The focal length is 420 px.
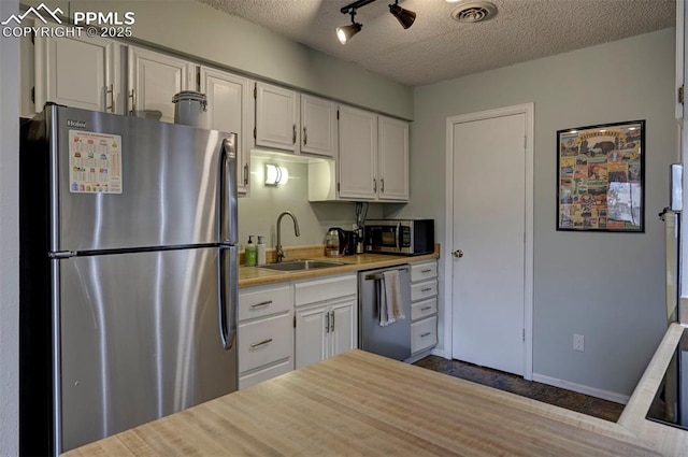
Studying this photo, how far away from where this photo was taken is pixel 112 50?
79.3 inches

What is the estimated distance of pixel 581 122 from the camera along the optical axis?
2971 mm

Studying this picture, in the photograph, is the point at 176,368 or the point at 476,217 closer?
the point at 176,368

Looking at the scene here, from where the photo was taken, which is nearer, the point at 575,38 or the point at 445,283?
the point at 575,38

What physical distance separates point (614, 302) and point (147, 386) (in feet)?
9.41

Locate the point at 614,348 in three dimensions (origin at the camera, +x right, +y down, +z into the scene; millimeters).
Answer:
(1830, 815, 2846)

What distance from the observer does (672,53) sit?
2613mm

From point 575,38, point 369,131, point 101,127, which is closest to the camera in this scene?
point 101,127

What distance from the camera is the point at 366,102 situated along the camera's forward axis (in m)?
3.40

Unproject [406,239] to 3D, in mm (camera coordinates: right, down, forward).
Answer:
(521, 89, 3482)

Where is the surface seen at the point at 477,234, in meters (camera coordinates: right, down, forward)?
(1.12, 0.05, 3.50)

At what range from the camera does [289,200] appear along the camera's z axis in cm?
330

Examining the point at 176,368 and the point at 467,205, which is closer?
the point at 176,368

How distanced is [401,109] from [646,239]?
82.9 inches

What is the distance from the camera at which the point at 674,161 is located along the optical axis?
8.52 ft

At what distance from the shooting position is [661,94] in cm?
265

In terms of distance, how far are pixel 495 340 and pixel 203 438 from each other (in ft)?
10.2

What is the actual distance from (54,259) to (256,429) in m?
1.16

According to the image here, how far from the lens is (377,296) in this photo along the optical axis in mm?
3080

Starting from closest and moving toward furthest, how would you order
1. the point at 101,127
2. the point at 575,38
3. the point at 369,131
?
the point at 101,127 → the point at 575,38 → the point at 369,131

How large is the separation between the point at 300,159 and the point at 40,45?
1.71 metres

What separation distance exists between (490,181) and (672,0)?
154 centimetres

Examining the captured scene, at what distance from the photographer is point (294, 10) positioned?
239 cm
